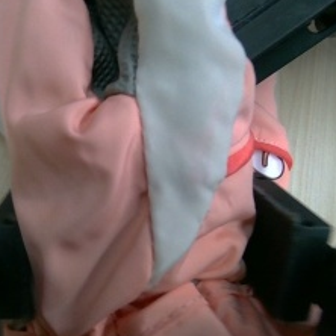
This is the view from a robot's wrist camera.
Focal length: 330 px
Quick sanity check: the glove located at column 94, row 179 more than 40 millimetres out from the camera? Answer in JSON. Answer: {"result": true}
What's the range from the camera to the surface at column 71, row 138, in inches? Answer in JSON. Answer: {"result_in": 2.3}
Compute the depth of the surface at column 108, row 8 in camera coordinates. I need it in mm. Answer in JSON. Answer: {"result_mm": 68}
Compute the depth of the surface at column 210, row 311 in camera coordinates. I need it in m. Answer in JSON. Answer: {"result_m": 0.072}
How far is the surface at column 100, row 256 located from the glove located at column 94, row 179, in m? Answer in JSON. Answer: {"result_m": 0.016}
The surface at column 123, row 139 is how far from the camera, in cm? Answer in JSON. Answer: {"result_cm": 6.0}
